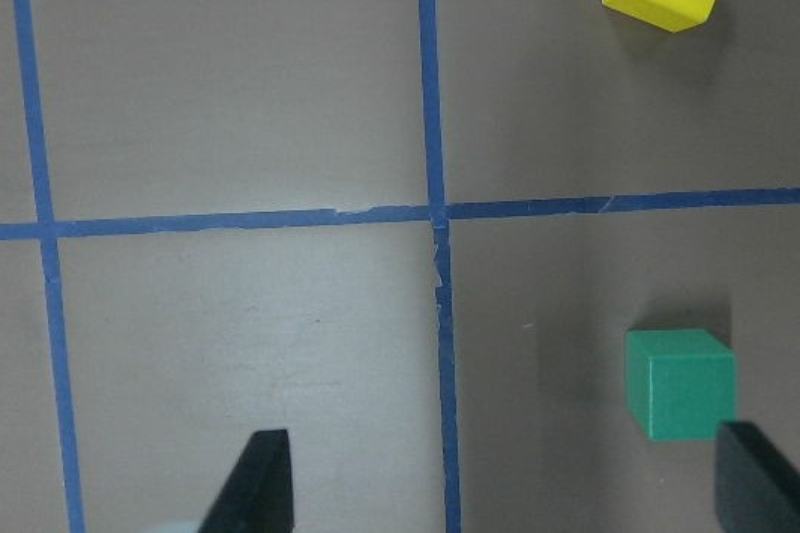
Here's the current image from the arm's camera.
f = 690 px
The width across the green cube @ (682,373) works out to 6.4 cm.
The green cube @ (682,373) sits 38.7 cm from the camera.
